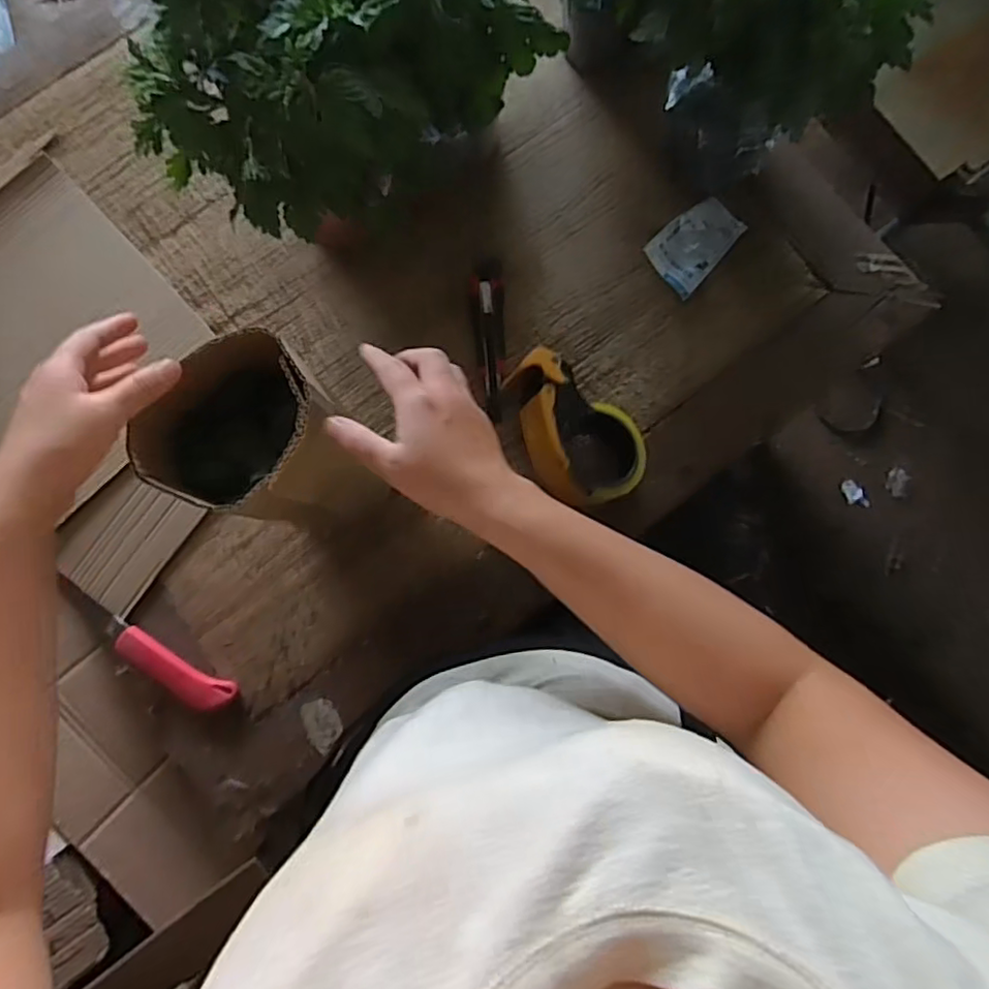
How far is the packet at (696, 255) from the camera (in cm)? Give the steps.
Edge pixels: (726, 207), (660, 279)
Actual size across the line of sight: about 11.5 cm
Size in pixels = sqrt((726 - 660)^2 + (279 - 207)^2) = 98 px
Focal length: about 630 px
Depth = focal length * actual size / size in pixels = 630 * 11.5 / 98 = 73.9 cm
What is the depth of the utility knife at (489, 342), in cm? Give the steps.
Edge pixels: (489, 261), (493, 423)
Actual size across the line of sight: about 19.1 cm
Size in pixels = sqrt((493 - 489)^2 + (423 - 261)^2) = 162 px
Depth = focal length * actual size / size in pixels = 630 * 19.1 / 162 = 74.3 cm
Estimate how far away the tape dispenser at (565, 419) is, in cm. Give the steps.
Edge pixels: (504, 381), (632, 492)
Actual size across the line of sight: about 18.6 cm
Size in pixels = sqrt((632 - 504)^2 + (492 - 381)^2) = 169 px
Depth = focal length * actual size / size in pixels = 630 * 18.6 / 169 = 69.3 cm
